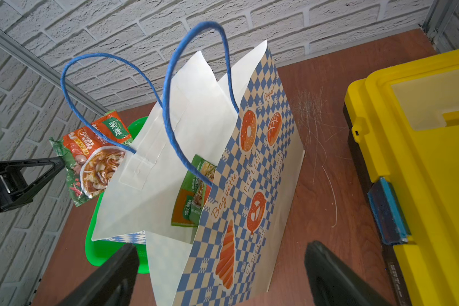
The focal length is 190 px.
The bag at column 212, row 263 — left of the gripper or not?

yes

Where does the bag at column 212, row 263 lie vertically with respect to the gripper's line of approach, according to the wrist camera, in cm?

Go 8.6 cm down.

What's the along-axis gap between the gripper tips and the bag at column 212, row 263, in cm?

5.3 cm.

